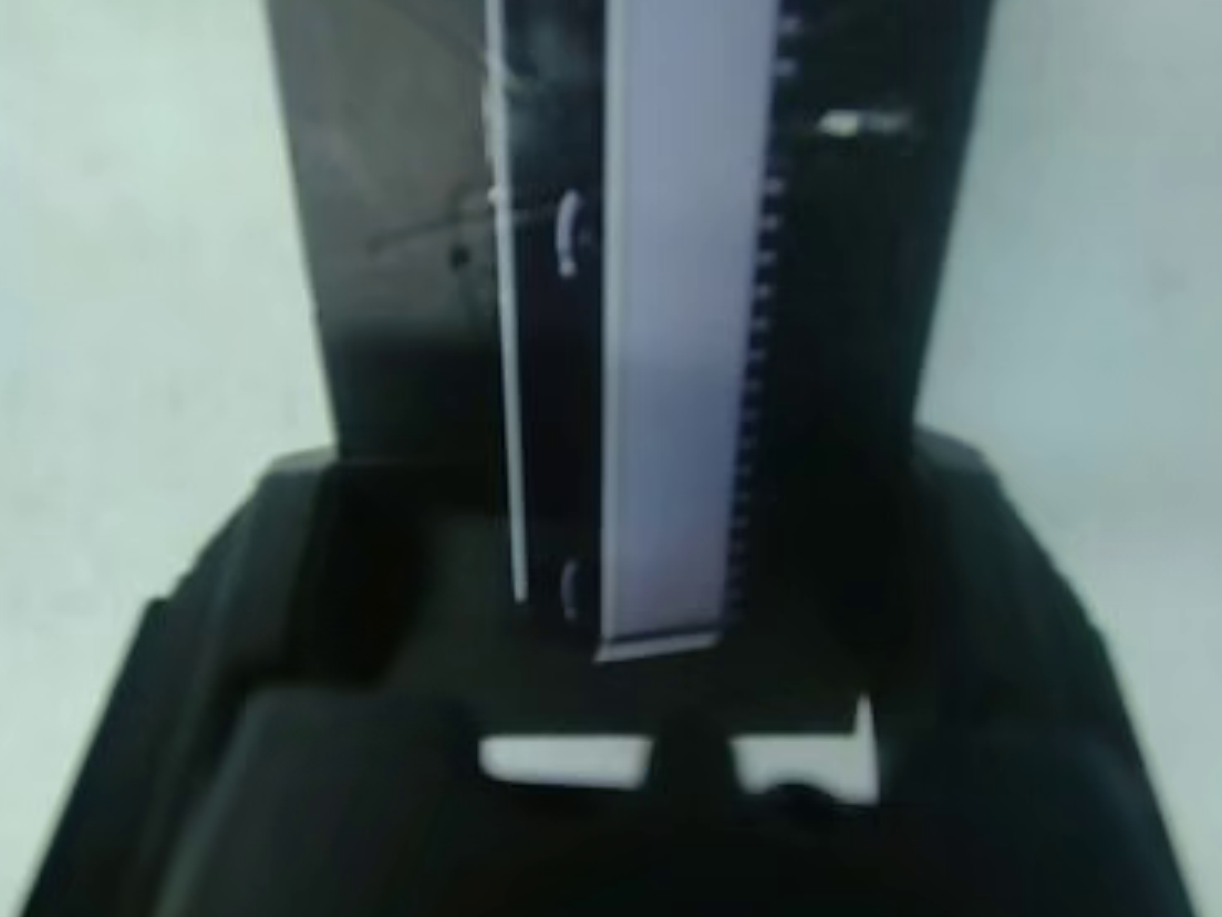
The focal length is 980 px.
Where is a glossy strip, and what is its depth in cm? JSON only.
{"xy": [702, 161], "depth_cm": 7.7}
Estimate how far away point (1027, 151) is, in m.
0.14
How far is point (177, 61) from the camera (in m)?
0.12
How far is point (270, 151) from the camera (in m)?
0.13
